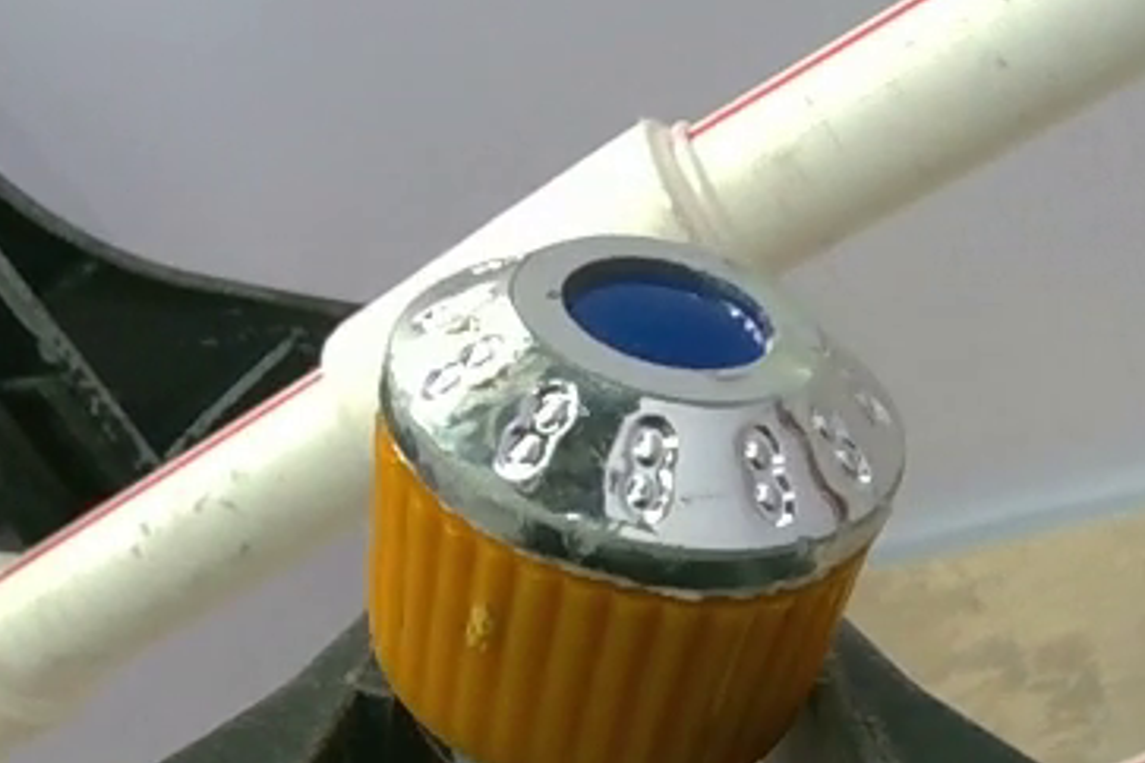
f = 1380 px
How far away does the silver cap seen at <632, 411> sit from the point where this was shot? 0.093m
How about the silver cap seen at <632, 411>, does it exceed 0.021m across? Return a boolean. True
